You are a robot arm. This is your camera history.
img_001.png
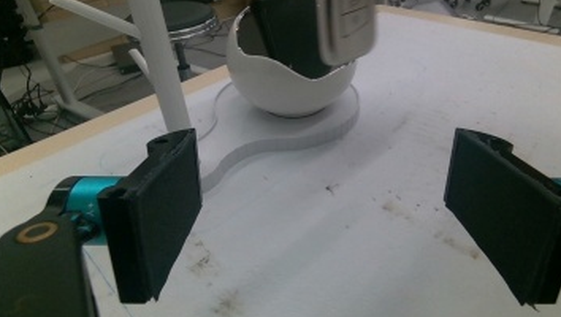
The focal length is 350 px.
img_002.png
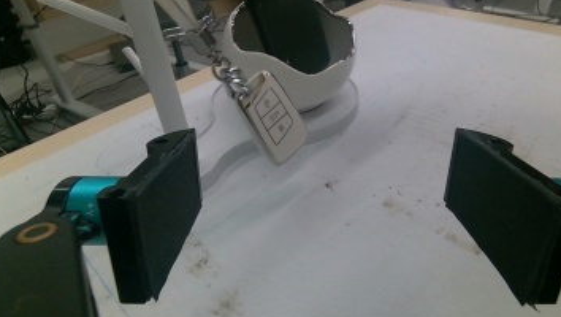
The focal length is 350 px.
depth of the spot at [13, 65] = 218.1cm
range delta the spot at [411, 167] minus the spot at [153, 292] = 22.9cm
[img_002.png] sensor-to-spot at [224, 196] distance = 29.4cm
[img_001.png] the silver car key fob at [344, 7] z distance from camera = 21.7cm
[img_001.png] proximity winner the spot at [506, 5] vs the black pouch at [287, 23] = the black pouch at [287, 23]
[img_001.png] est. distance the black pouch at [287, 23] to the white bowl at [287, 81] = 6.2cm
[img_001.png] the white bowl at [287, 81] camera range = 30.7cm
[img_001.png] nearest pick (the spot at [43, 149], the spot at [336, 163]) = the spot at [336, 163]
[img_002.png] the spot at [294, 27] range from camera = 32.9cm
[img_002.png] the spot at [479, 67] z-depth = 44.3cm
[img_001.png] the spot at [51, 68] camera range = 152.1cm
